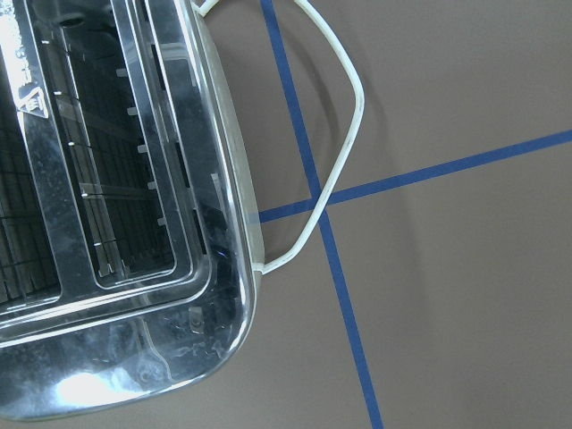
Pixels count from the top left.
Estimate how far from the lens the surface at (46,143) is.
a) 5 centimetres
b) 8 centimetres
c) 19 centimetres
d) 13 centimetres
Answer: c)
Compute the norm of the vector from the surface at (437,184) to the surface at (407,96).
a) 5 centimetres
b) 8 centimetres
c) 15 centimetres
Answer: b)
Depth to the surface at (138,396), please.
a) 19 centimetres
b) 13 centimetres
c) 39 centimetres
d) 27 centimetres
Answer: a)
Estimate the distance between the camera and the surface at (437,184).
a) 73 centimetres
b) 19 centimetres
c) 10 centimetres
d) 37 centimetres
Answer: d)
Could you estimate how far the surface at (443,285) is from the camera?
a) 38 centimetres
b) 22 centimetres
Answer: a)
